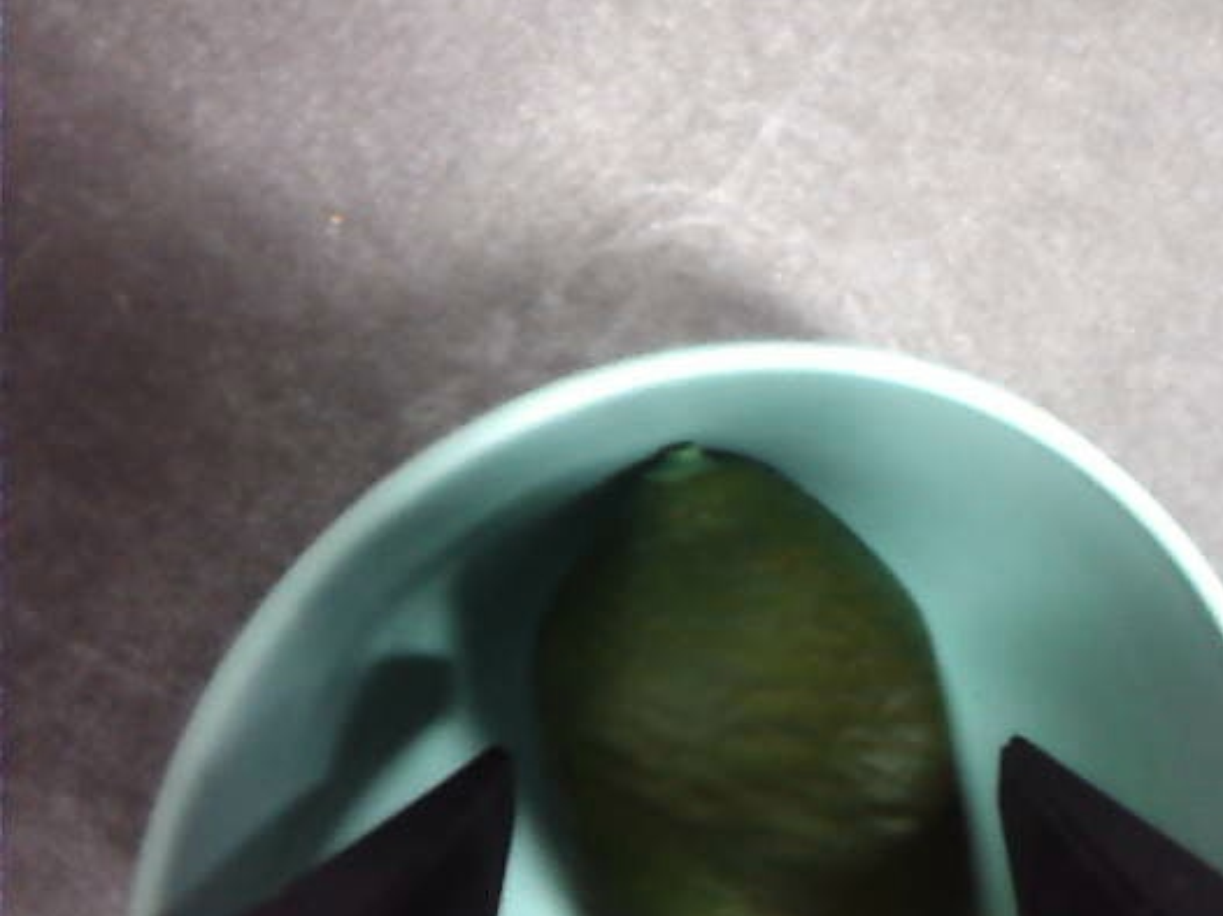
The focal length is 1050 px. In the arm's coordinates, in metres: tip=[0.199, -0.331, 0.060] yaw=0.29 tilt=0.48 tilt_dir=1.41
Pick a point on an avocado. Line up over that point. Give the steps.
Avocado: at (752, 768)
Going straight down, the gripper lands at: (769, 773)
Gap right in the picture ~ -0.005 m
Gap up in the picture ~ 0.002 m
Picture right, in the arm's axes = (cos(yaw), sin(yaw)) = (cos(0.29), sin(0.29)) = (0.958, 0.286)
Picture up, in the arm's axes = (-sin(yaw), cos(yaw)) = (-0.286, 0.958)
Move = gap right * picture right + gap up * picture up = -0.005 * (0.958, 0.286) + 0.002 * (-0.286, 0.958) = (-0.005, 0.000) m
Goal = tip + move = (0.199, -0.331) + (-0.005, 0.000) = (0.194, -0.331) m
Length of the move = sqrt((-0.005)**2 + 0.000**2) = 0.005 m
Lined up to begin with (within 0.02 m)? 0.005 < 0.02, so yes
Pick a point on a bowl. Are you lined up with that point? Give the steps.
Bowl: at (1086, 633)
Going straight down, the gripper lands at: (769, 773)
Gap right in the picture ~ 0.043 m
Gap up in the picture ~ 0.015 m
Picture right, in the arm's axes = (cos(yaw), sin(yaw)) = (cos(0.29), sin(0.29)) = (0.958, 0.286)
Picture up, in the arm's axes = (-sin(yaw), cos(yaw)) = (-0.286, 0.958)
Move = gap right * picture right + gap up * picture up = 0.043 * (0.958, 0.286) + 0.015 * (-0.286, 0.958) = (0.037, 0.027) m
Goal = tip + move = (0.199, -0.331) + (0.037, 0.027) = (0.236, -0.304) m
Length of the move = sqrt(0.037**2 + 0.027**2) = 0.046 m
Lined up (within 0.02 m)? 0.046 >= 0.02, so no
